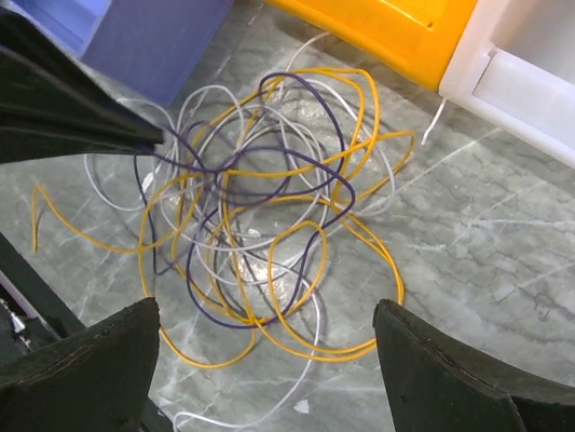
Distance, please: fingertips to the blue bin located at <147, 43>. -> 0.175 m.
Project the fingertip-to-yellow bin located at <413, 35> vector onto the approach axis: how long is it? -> 0.118 m.
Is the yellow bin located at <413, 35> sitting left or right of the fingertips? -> Right.
